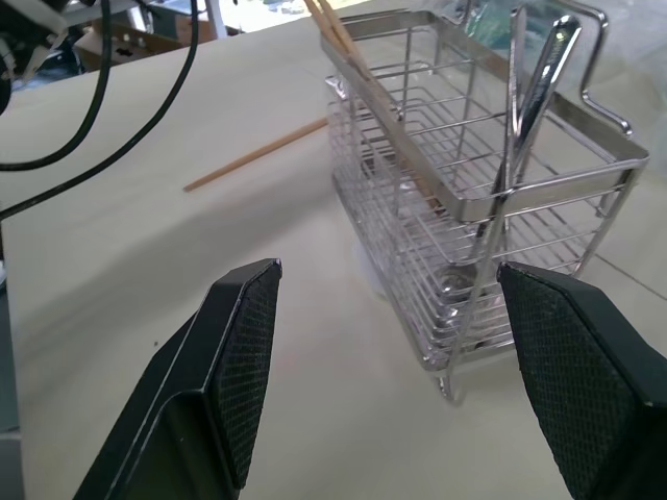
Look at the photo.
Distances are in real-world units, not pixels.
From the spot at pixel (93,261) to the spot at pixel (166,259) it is 2.4 in.
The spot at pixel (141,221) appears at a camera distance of 14.3 in.
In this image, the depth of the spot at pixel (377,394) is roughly 9.5 in.
